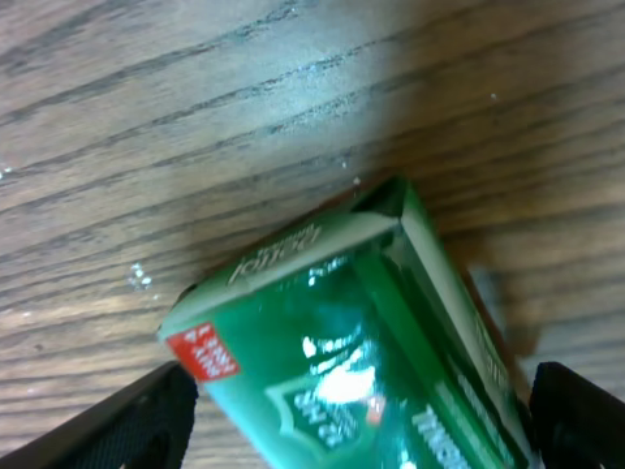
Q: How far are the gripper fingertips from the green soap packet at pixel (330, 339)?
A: I estimate 29 mm.
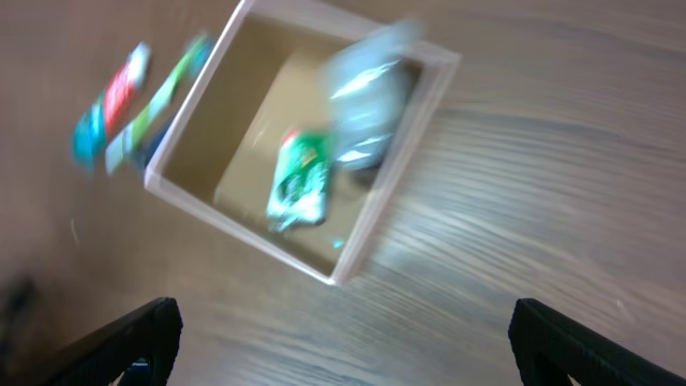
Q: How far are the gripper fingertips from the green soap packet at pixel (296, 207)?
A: I estimate 244 mm.
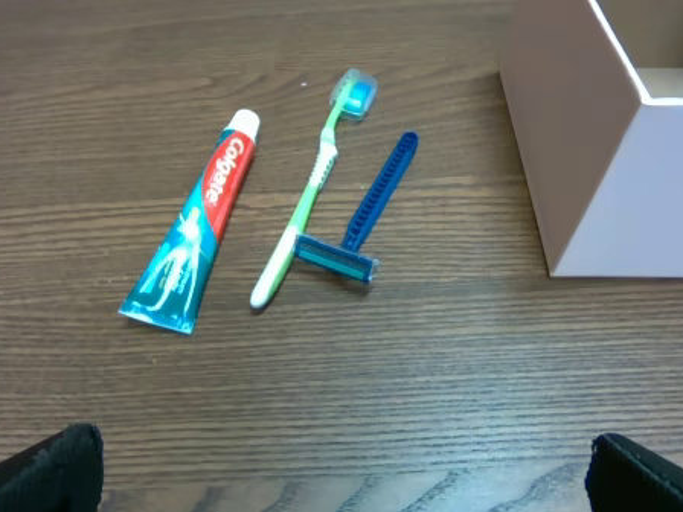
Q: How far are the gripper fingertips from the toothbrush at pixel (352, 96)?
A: I estimate 277 mm.
